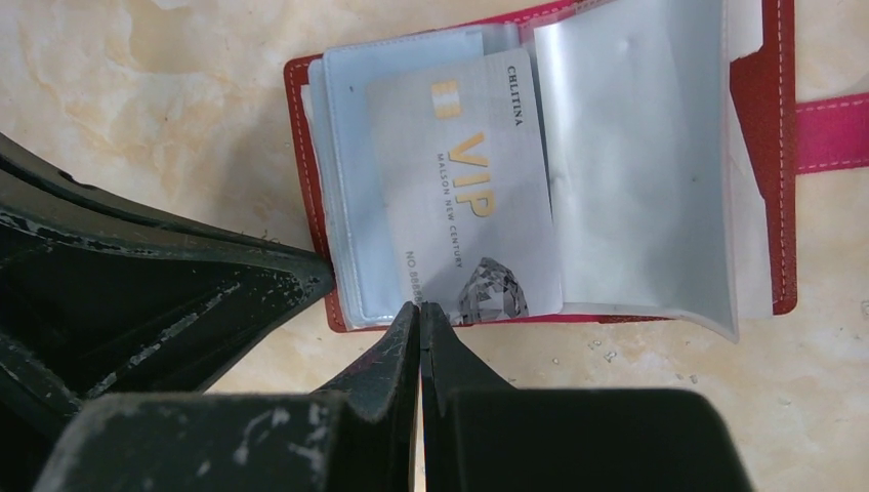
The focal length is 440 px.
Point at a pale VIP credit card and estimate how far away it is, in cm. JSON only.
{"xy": [454, 113], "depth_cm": 14.0}
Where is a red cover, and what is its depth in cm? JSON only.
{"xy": [761, 72], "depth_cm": 12.6}
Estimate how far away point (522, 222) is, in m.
0.143
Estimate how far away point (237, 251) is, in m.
0.131
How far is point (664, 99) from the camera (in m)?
0.119
